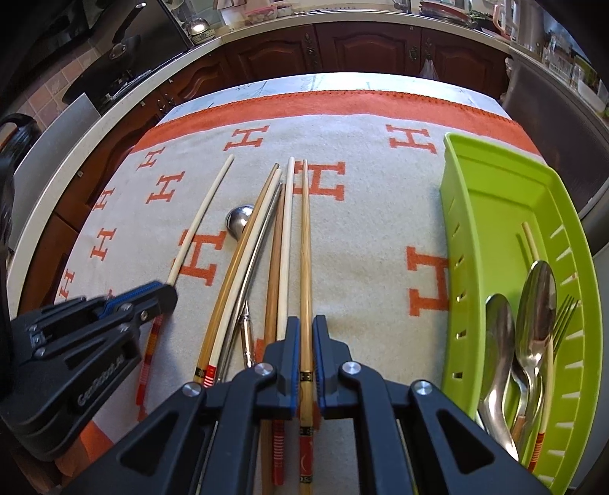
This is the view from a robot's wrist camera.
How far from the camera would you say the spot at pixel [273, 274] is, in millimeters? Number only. 145
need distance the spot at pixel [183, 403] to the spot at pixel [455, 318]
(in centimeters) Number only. 13.1
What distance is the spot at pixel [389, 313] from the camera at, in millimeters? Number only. 125
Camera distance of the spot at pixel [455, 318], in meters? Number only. 0.106
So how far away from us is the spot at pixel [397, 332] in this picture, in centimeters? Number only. 11.9
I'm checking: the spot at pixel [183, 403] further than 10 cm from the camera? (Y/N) N.
